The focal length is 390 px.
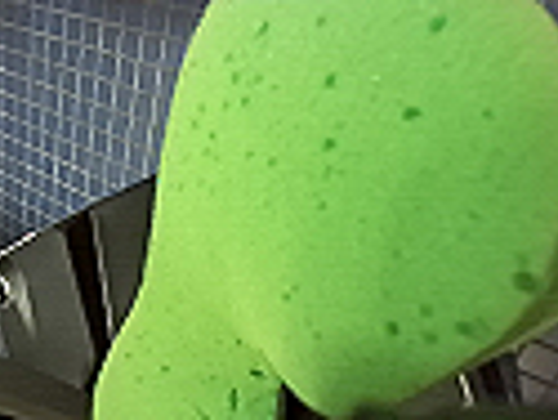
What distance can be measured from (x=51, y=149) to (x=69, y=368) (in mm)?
593

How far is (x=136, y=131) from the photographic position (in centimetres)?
77.6

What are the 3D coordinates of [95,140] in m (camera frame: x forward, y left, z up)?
(0.834, 0.407, 0.154)

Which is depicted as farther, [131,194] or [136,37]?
[136,37]

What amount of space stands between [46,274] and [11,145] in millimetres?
644

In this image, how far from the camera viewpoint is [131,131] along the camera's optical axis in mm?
782

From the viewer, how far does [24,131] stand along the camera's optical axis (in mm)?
931

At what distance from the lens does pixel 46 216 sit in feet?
3.17

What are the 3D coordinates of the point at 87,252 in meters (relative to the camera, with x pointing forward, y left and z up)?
(0.510, 0.262, -0.058)

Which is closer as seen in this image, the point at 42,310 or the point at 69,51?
the point at 42,310

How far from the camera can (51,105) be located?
86.9cm

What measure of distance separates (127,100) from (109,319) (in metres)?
0.46

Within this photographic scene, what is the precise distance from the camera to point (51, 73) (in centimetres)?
84.7

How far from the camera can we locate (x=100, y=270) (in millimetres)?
518

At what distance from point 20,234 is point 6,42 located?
503mm

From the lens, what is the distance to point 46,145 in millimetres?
906

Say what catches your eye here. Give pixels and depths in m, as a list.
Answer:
- blue tiled floor (73,105): 0.839 m

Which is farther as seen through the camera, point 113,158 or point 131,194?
point 113,158
